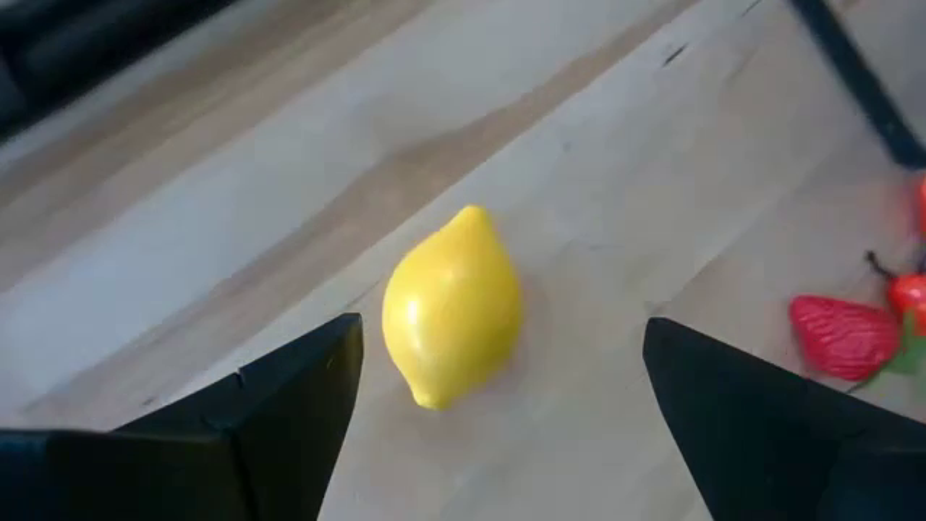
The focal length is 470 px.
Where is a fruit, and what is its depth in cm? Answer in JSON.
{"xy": [847, 332], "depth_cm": 17.9}
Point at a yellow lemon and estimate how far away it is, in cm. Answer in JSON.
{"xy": [452, 303], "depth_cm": 13.6}
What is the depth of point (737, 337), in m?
0.19
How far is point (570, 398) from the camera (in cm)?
17.9
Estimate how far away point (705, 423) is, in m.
0.09
